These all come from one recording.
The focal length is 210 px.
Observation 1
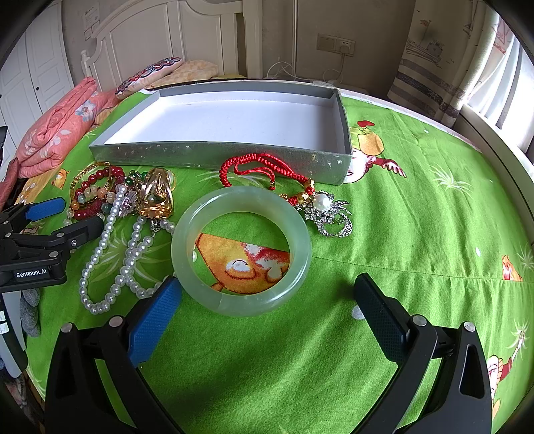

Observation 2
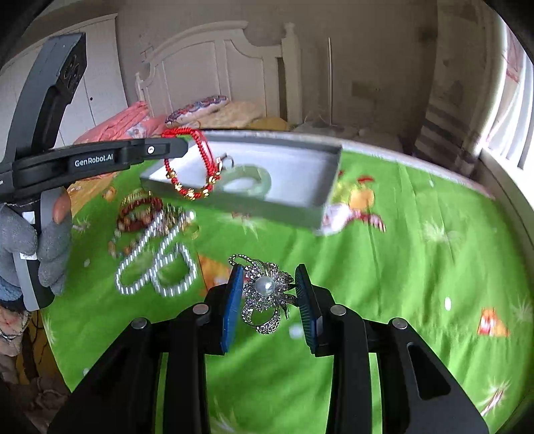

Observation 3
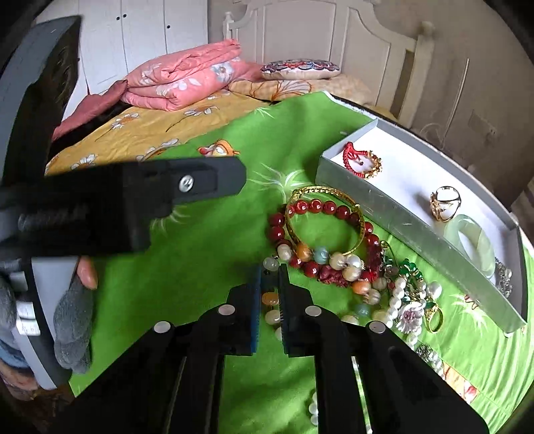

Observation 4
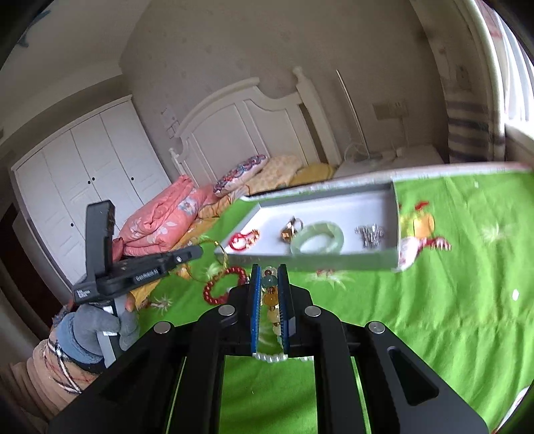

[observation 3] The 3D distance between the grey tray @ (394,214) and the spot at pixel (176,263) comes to 165 mm.
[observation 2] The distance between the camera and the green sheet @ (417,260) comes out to 167 mm.
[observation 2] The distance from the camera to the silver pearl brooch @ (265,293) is 113 mm.
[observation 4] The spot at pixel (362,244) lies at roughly 255 mm from the camera.
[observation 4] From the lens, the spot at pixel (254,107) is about 1110 mm away.
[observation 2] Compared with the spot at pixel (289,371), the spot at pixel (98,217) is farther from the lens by 152 mm.
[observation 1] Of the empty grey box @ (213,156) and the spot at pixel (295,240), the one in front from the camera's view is the spot at pixel (295,240).
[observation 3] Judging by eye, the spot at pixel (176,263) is 132 mm from the camera.
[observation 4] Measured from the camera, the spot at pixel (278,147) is 1206 mm away.
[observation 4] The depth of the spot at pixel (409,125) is 750 mm.
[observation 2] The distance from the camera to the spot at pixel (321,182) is 275 mm.
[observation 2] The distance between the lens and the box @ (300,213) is 202 mm.
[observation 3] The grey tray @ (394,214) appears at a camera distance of 138 mm.
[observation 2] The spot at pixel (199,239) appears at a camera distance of 216 mm.
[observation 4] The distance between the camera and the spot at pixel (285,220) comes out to 397 mm.
